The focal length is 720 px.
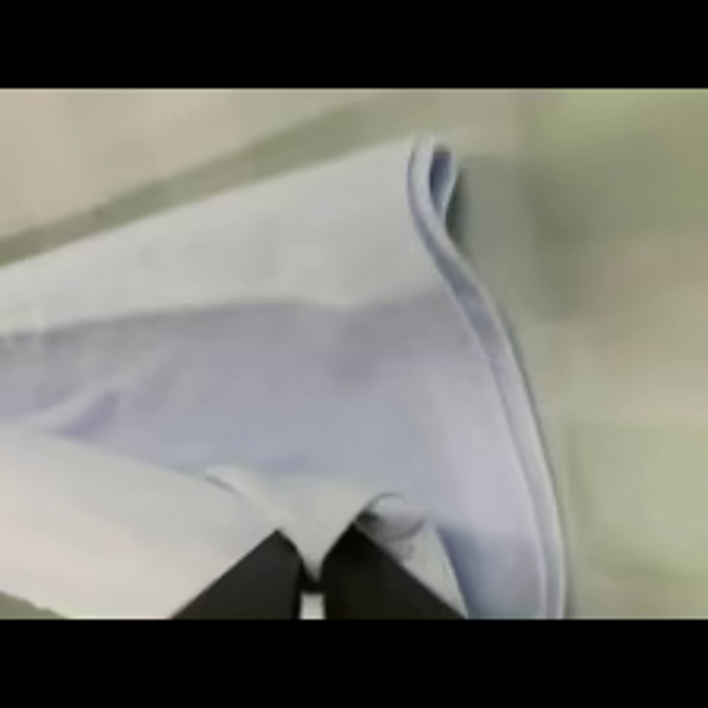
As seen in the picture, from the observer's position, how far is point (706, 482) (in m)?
0.17

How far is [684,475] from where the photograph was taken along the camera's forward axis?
17.7cm

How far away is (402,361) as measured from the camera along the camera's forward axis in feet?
0.70

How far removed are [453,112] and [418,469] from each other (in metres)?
0.10

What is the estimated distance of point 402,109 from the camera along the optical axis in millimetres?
189

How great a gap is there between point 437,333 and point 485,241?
3.0 cm

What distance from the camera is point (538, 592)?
0.20 metres

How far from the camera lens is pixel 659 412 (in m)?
0.17

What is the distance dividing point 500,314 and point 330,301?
5.3 centimetres

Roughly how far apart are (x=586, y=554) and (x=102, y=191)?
21.0 centimetres

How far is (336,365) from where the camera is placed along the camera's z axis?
0.23 meters

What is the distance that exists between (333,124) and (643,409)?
112mm

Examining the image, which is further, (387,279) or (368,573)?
(387,279)

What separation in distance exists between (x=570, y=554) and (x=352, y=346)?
0.284 ft

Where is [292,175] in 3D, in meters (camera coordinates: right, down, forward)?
(-0.005, -0.065, 0.217)

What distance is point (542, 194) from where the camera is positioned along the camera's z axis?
0.17 meters

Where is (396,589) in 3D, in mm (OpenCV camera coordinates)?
(18, 39, 143)

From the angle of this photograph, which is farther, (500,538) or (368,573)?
(500,538)

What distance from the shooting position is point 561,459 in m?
0.20

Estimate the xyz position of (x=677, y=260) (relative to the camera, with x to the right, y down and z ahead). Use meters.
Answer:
(0.082, -0.029, 0.161)
